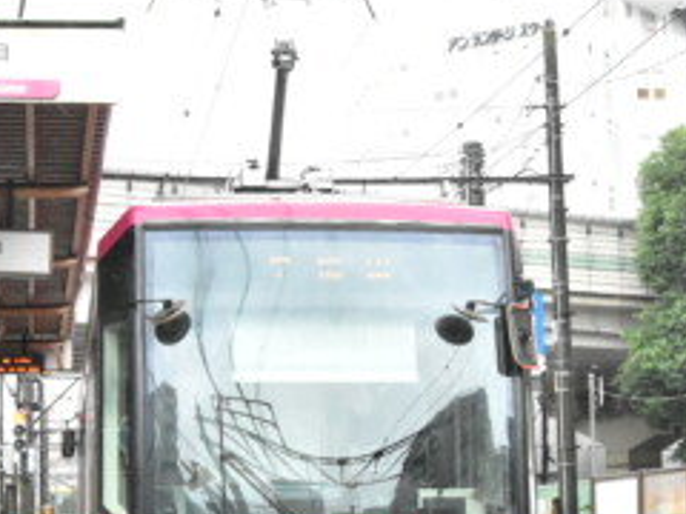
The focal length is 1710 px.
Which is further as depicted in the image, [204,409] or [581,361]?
[581,361]

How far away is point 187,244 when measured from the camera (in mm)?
8019

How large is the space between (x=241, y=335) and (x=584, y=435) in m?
55.6

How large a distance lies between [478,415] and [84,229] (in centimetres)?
674

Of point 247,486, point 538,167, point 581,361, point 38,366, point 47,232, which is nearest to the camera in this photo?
point 247,486

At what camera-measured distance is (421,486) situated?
7.72 meters

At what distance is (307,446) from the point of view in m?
7.68

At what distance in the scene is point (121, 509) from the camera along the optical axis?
7.81 meters

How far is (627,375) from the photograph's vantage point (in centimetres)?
5224

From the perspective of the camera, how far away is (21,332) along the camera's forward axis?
1947cm

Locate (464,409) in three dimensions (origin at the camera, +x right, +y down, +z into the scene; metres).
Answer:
(0.56, 0.71, 7.91)

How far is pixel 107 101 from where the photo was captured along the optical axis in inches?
376

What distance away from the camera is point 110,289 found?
8383 mm

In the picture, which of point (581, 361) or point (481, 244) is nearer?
point (481, 244)

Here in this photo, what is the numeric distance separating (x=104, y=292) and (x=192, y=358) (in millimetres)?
882

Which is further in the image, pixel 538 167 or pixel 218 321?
pixel 538 167

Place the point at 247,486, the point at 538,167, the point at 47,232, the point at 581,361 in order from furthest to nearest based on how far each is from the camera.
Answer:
1. the point at 538,167
2. the point at 581,361
3. the point at 47,232
4. the point at 247,486

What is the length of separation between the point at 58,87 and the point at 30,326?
990cm

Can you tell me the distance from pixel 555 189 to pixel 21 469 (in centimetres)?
2692

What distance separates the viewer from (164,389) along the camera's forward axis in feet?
25.5

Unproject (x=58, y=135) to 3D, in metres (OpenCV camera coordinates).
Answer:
(-1.84, -0.78, 11.20)

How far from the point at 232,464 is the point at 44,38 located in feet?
10.1

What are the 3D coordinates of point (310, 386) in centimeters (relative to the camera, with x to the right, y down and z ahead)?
(-15, 59, 778)
